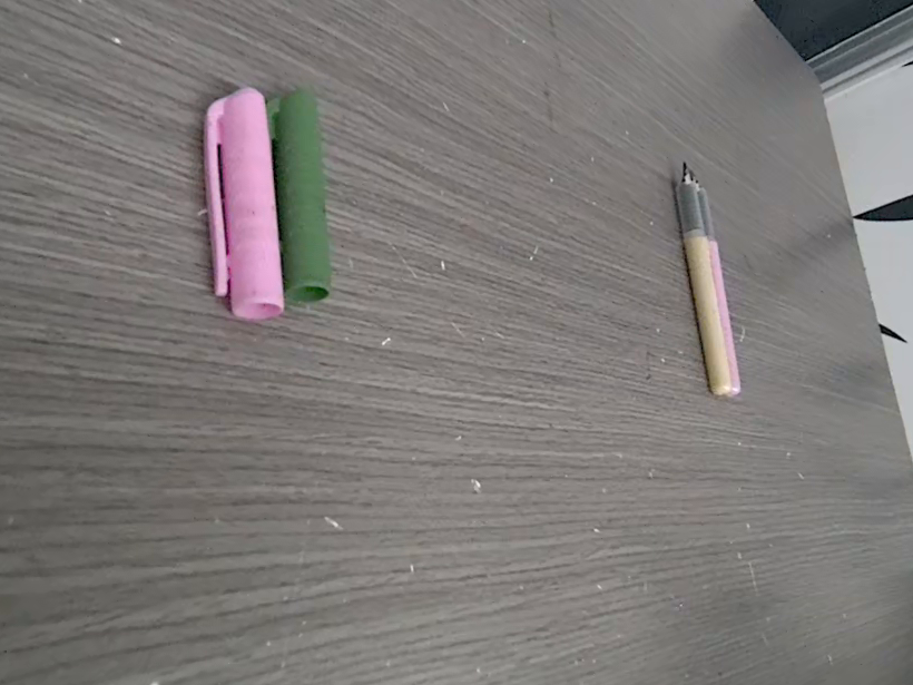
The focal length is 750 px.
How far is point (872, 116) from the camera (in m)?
0.766
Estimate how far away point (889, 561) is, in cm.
53.7
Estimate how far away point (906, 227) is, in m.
0.732
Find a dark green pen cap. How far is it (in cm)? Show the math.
Position in the image: (296, 119)
Endpoints: (292, 90), (310, 302)
Size in pixels = sqrt((310 - 292)^2 + (302 - 90)^2) = 213 px
Physical size: about 5.8 cm
Distance = focal length * physical size / size in pixels = 750 * 5.8 / 213 = 20.4 cm
